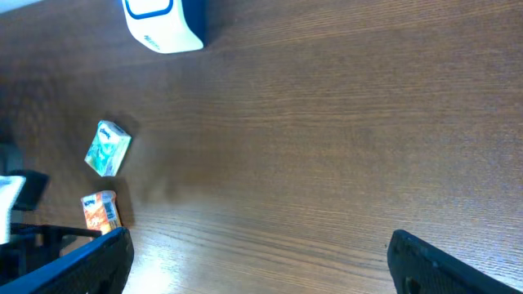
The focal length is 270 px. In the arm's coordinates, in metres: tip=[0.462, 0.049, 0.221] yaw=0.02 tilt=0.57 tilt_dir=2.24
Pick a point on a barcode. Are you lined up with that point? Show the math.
Barcode: at (108, 204)
Going straight down, the gripper lands at: (331, 179)
Offset right in the image ≈ -0.340 m
Offset up in the image ≈ -0.054 m
Image right, in the arm's axes = (cos(yaw), sin(yaw)) = (cos(0.02), sin(0.02)) = (1.000, 0.020)
Image up, in the arm's axes = (-sin(yaw), cos(yaw)) = (-0.020, 1.000)
Move = offset right · image right + offset up · image up = -0.340 · (1.000, 0.020) + (-0.054) · (-0.020, 1.000) = (-0.339, -0.061) m
Target = tip + move = (0.462, 0.049) + (-0.339, -0.061) = (0.123, -0.012) m
Distance to move = √((-0.339)² + (-0.061)²) = 0.344 m
Lined up (within 0.02 m)? 0.344 ≥ 0.02, so no
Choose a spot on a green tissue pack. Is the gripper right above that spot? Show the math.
Green tissue pack: at (104, 158)
Going straight down, the gripper lands at: (331, 179)
Offset right in the image ≈ -0.338 m
Offset up in the image ≈ 0.020 m
Image right, in the arm's axes = (cos(yaw), sin(yaw)) = (cos(0.02), sin(0.02)) = (1.000, 0.020)
Image up, in the arm's axes = (-sin(yaw), cos(yaw)) = (-0.020, 1.000)
Move = offset right · image right + offset up · image up = -0.338 · (1.000, 0.020) + 0.020 · (-0.020, 1.000) = (-0.338, 0.013) m
Target = tip + move = (0.462, 0.049) + (-0.338, 0.013) = (0.124, 0.062) m
Distance to move = √((-0.338)² + 0.013²) = 0.338 m
Lined up (within 0.02 m)? 0.338 ≥ 0.02, so no
